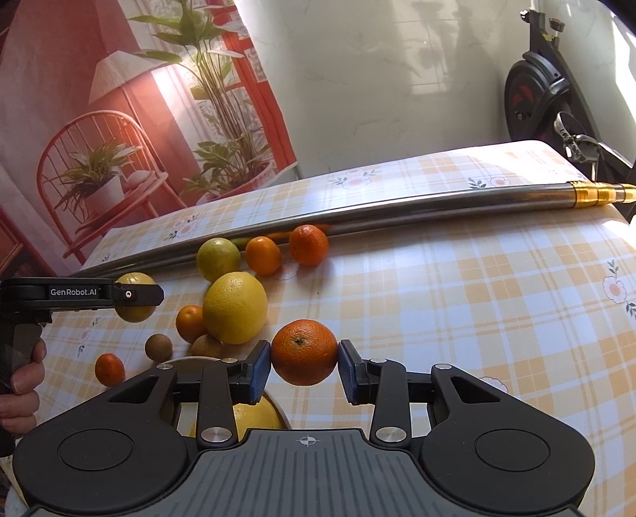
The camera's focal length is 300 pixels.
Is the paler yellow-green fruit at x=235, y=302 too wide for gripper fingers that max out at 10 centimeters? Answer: no
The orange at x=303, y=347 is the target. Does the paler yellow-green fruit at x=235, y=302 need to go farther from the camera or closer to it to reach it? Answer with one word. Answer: closer
